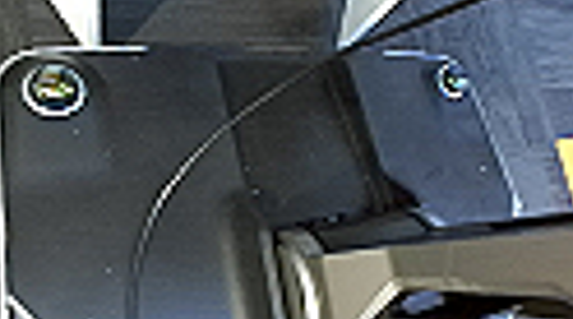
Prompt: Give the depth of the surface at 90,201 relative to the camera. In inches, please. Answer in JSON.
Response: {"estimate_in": 16.2}

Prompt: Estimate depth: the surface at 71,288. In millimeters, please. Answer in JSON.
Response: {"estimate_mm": 379}

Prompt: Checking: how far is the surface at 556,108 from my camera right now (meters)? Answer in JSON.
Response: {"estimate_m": 1.219}

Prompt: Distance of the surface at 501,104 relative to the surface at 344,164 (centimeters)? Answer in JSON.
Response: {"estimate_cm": 77.6}

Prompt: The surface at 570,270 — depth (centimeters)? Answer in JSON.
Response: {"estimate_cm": 17.8}

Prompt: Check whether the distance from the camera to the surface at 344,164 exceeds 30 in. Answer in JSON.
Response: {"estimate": false}

